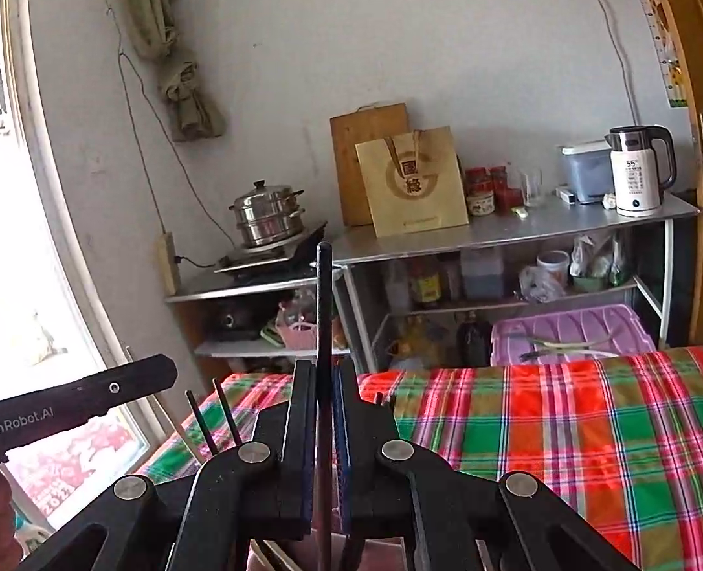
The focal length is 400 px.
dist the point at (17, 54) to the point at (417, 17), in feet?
The point at (17, 54) and the point at (417, 17) sit about 4.9 ft from each other.
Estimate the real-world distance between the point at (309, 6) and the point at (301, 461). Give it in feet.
Measured point to point, the point at (309, 6) and the point at (301, 461) are 5.6 ft apart.
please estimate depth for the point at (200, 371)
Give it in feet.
Relative to the camera, the point at (200, 371) sits at a depth of 5.1 ft.
